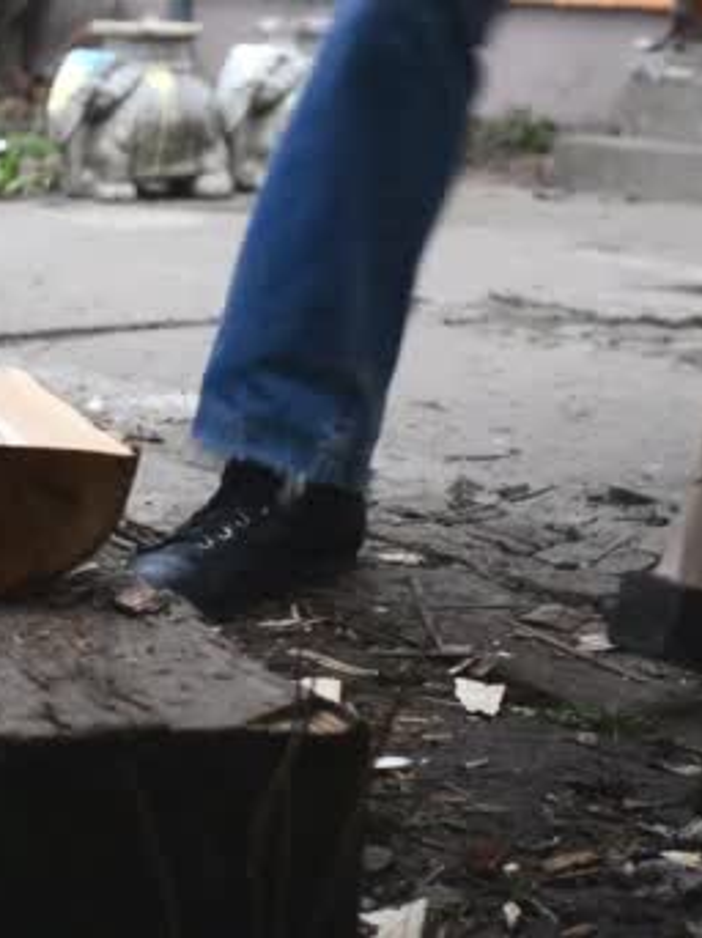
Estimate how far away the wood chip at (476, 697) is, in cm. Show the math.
Endpoints: (453, 690), (504, 699)
Real span ≈ 6.0 cm
Apparent span = √((504 - 453)² + (699 - 690)²) = 52 px
Focal length ≈ 2040 px
Distance from the camera = focal length × real span / apparent span = 2040 × 6.0 / 52 = 235.4 cm
